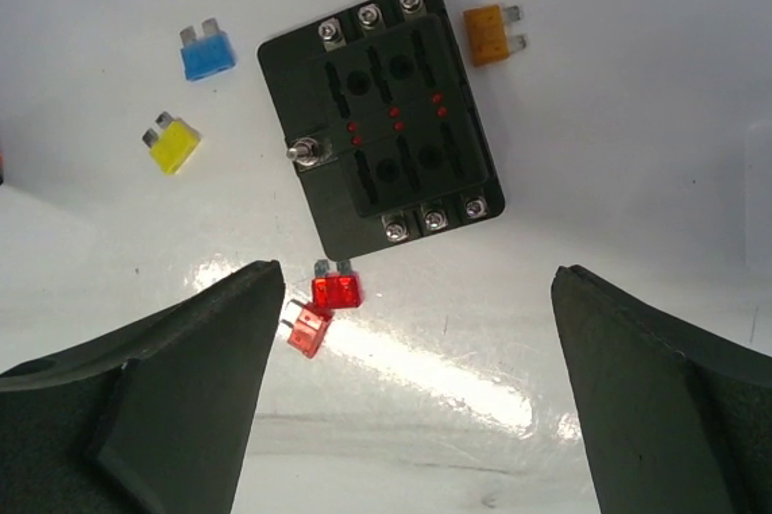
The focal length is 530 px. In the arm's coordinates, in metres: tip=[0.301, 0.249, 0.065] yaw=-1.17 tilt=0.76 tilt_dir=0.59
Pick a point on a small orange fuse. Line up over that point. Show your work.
Small orange fuse: at (487, 22)
Where the gripper would land: (437, 240)
Offset right in the picture ≈ 0.018 m
Offset up in the picture ≈ 0.077 m
Picture right, in the arm's axes = (cos(yaw), sin(yaw)) = (cos(-1.17), sin(-1.17)) = (0.390, -0.921)
Picture up, in the arm's axes = (-sin(yaw), cos(yaw)) = (0.921, 0.390)
Move = offset right · picture right + offset up · picture up = 0.018 · (0.390, -0.921) + 0.077 · (0.921, 0.390) = (0.078, 0.013) m
Goal = tip + move = (0.301, 0.249) + (0.078, 0.013) = (0.379, 0.262) m
Length of the move = √(0.078² + 0.013²) = 0.079 m
Lined up already (within 0.02 m)? 0.079 ≥ 0.02, so no
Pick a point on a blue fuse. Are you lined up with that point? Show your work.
Blue fuse: at (205, 55)
Where the gripper would land: (437, 240)
Offset right in the picture ≈ -0.086 m
Offset up in the picture ≈ 0.069 m
Picture right, in the arm's axes = (cos(yaw), sin(yaw)) = (cos(-1.17), sin(-1.17)) = (0.390, -0.921)
Picture up, in the arm's axes = (-sin(yaw), cos(yaw)) = (0.921, 0.390)
Move = offset right · picture right + offset up · picture up = -0.086 · (0.390, -0.921) + 0.069 · (0.921, 0.390) = (0.030, 0.106) m
Goal = tip + move = (0.301, 0.249) + (0.030, 0.106) = (0.331, 0.355) m
Length of the move = √(0.030² + 0.106²) = 0.110 m
Lined up (within 0.02 m)? 0.110 ≥ 0.02, so no
